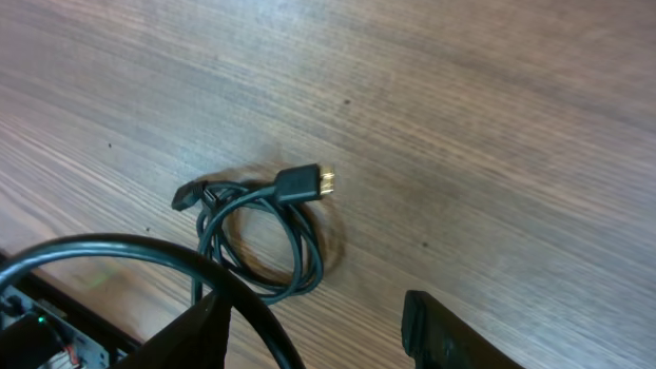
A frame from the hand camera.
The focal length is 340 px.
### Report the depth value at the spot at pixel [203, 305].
0.079 m

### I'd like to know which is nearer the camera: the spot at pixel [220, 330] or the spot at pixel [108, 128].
The spot at pixel [220, 330]

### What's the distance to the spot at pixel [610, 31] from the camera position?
0.154 m

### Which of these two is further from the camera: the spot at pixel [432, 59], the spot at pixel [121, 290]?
The spot at pixel [121, 290]

